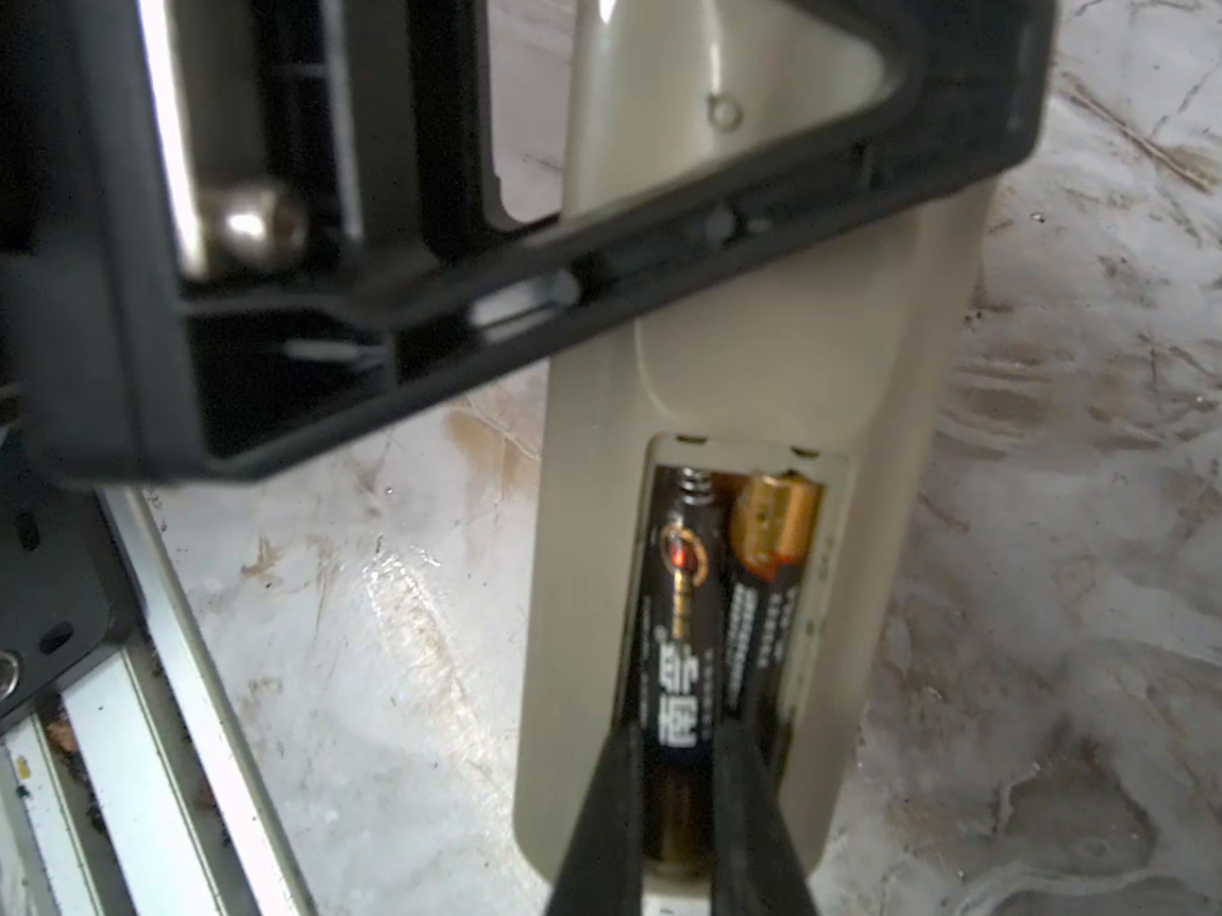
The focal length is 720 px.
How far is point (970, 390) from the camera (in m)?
0.22
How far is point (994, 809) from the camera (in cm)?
18.7
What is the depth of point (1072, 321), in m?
0.22
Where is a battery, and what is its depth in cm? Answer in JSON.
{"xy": [775, 510], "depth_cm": 8.7}
